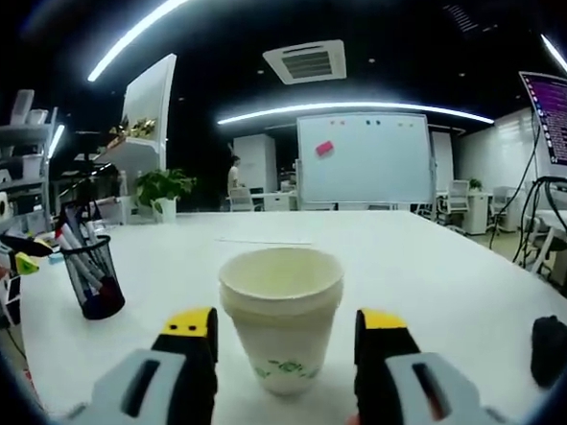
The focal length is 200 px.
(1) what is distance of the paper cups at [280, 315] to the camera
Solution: Depth: 81 millimetres.
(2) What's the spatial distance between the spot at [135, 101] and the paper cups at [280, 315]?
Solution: It comes to 2082 millimetres.
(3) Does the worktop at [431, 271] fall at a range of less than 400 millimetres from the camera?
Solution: Yes
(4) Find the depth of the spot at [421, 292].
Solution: It's about 213 millimetres away.
